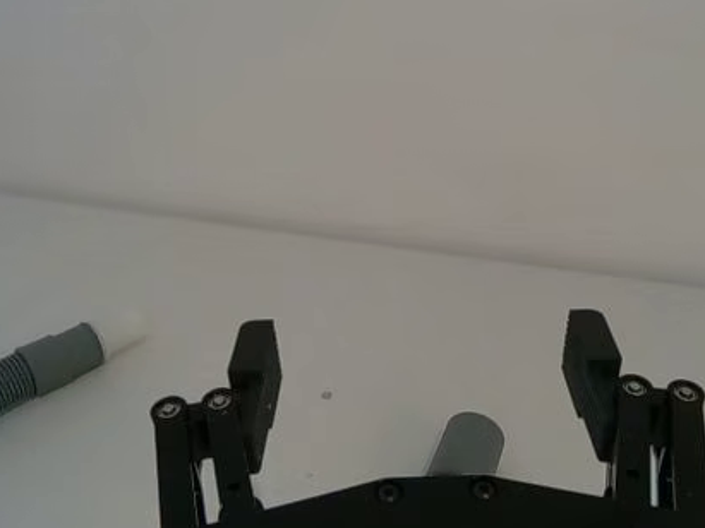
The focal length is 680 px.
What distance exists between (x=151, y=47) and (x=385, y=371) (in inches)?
10.86

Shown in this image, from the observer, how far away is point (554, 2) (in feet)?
1.199

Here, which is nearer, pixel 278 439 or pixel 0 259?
pixel 278 439

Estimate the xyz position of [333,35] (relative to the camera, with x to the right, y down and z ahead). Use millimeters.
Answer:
(-12, -144, 424)

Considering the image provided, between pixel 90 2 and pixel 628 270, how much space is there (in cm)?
40.2

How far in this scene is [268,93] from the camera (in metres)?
0.462

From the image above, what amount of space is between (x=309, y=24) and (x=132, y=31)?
128mm

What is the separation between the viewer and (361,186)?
0.479m

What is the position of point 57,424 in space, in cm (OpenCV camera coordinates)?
(-14.7, 8.0, 34.6)

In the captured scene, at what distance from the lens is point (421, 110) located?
0.431 meters

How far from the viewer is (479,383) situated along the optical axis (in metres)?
0.359

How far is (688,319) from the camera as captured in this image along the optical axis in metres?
0.388

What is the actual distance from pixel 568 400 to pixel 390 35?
9.39 inches

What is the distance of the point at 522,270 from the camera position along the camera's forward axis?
0.441 m

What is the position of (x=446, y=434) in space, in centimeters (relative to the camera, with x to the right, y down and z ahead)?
(4.2, 7.5, 29.8)

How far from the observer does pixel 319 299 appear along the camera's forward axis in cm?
42.5

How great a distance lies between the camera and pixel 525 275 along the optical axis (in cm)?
43.5

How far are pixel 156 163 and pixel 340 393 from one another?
263 millimetres

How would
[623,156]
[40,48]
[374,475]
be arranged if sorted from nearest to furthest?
[374,475], [623,156], [40,48]

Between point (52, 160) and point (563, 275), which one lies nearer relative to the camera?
point (563, 275)

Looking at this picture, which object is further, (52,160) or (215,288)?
(52,160)

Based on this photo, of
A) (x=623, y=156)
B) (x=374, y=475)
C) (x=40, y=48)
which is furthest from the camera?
(x=40, y=48)

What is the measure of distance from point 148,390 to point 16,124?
0.291 meters
